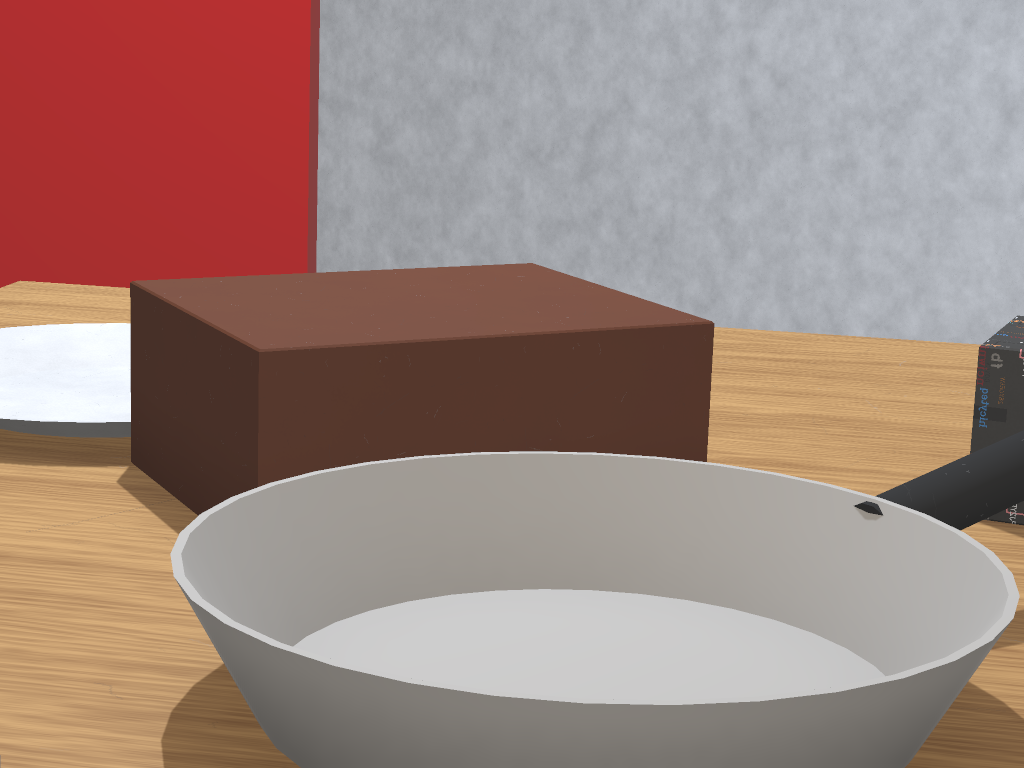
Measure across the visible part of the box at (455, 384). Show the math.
Real size ~ 23.6 cm
Endpoints: (131, 399), (711, 373)
Size in the image = sqrt((711 - 131)**2 + (399 - 373)**2) = 581 px
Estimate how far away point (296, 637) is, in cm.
62.7
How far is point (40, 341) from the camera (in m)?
1.025
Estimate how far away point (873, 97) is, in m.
3.795
